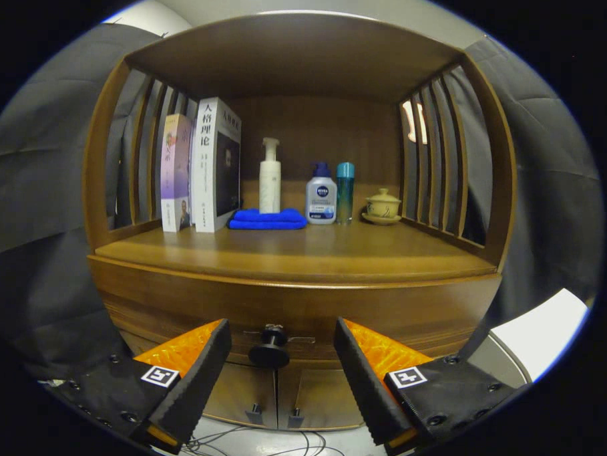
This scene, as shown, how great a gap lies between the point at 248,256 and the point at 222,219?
17.5cm

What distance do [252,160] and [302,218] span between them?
24.7 cm

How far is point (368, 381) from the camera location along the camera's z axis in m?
0.07

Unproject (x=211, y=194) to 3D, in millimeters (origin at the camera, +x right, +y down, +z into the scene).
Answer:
(-146, -63, 325)

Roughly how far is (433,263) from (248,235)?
26.1 cm

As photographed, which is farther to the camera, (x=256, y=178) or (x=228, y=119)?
(x=256, y=178)

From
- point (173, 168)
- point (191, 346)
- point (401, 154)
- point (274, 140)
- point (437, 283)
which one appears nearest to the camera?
point (191, 346)

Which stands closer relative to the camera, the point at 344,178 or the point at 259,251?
the point at 259,251

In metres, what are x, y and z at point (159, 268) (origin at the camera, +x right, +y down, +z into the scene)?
(-0.151, 0.048, 0.191)

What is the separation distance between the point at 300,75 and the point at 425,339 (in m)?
0.57

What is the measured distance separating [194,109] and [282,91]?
24.5cm

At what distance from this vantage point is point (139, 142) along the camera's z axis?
27.2 cm

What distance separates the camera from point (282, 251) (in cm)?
25.5

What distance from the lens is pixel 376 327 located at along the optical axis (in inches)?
7.46

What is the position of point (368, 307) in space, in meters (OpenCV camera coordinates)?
(0.061, 0.083, 0.185)

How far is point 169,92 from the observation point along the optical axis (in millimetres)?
328

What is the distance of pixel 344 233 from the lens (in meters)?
0.37

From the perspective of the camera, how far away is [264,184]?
16.69 inches

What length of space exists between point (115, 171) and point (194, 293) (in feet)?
2.68

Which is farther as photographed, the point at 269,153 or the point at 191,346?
the point at 269,153

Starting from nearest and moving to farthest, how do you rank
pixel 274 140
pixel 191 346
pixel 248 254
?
pixel 191 346
pixel 248 254
pixel 274 140

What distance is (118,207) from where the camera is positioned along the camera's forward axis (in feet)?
2.02

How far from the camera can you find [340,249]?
274 mm
